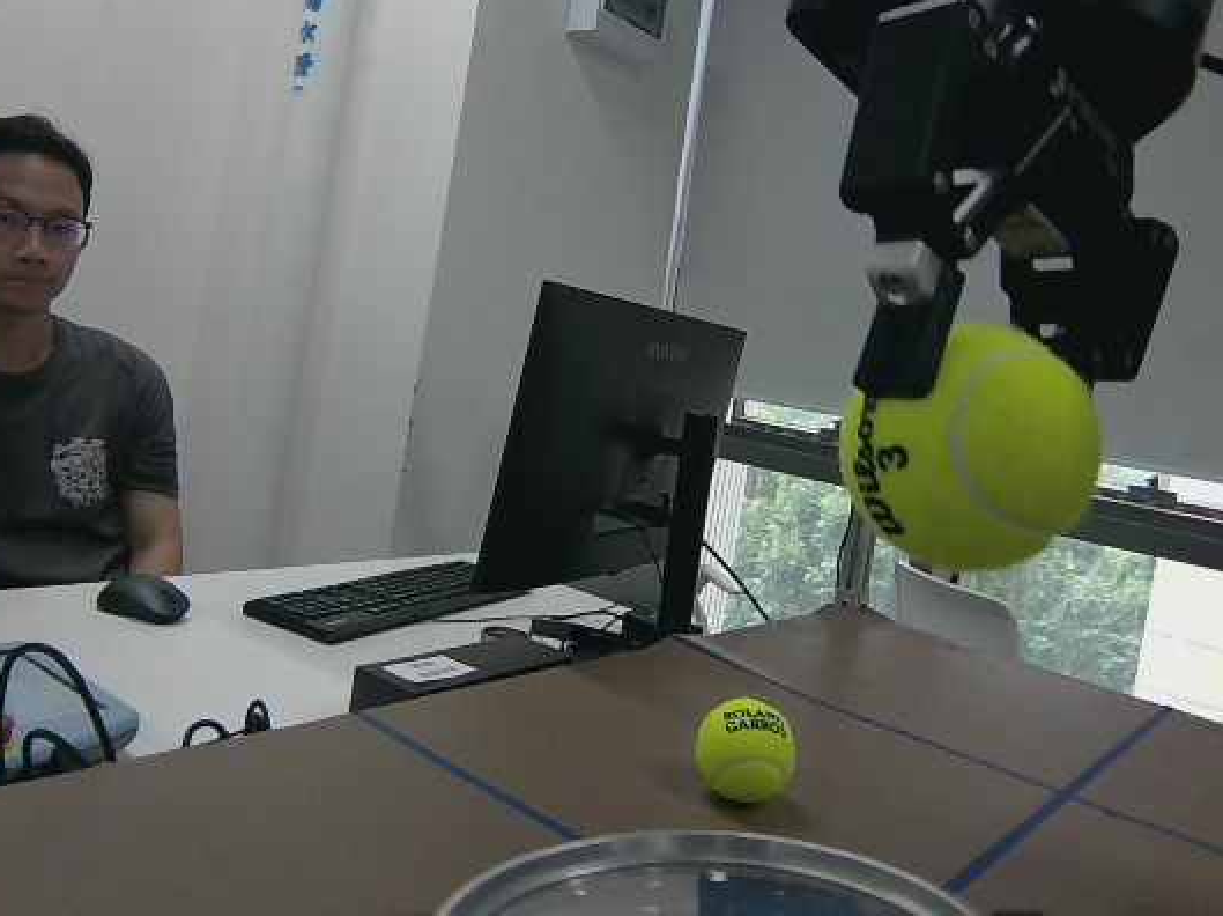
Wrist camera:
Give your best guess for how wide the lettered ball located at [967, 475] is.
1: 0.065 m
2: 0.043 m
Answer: 1
